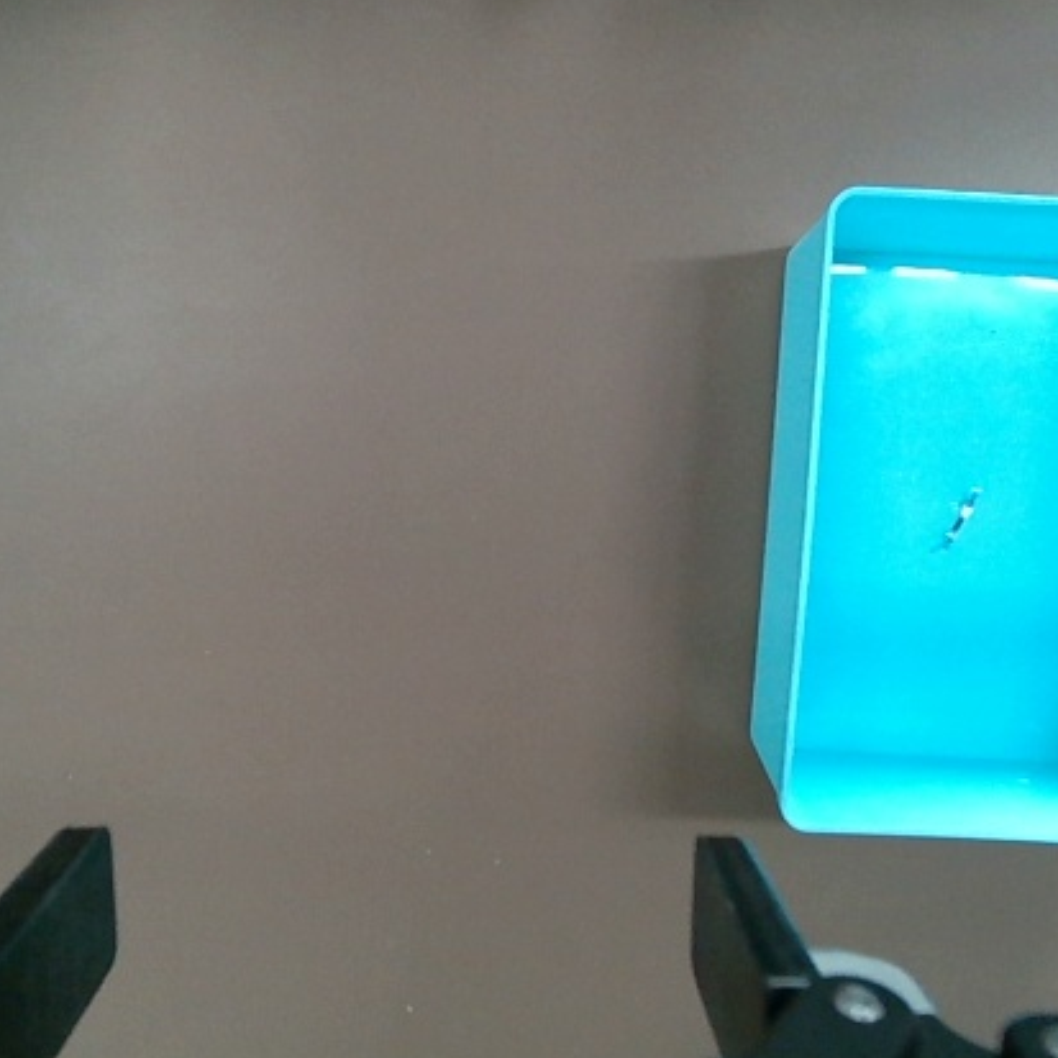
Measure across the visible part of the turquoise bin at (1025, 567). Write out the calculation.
Actual span ≈ 32.0 cm
Edges: (1009, 839), (1043, 199)
Span in pixels = √((1043 - 1009)² + (839 - 199)²) = 641 px
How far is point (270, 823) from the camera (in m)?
0.611
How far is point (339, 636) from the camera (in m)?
0.601
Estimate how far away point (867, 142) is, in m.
0.575
